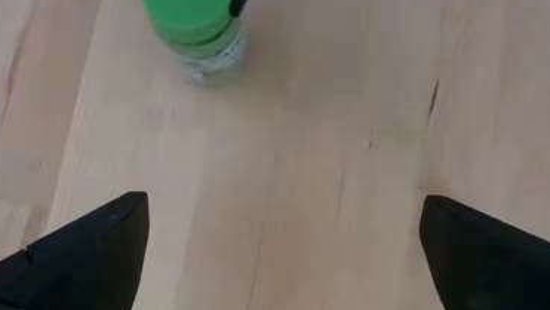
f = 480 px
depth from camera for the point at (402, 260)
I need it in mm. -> Depth: 311 mm.
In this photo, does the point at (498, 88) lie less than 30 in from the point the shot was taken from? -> yes
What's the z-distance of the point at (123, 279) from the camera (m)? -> I'd say 0.091 m.
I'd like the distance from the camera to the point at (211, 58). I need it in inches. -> I'd estimate 9.8 in.
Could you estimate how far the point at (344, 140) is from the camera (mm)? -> Around 321 mm.
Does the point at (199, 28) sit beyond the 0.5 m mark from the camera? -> no
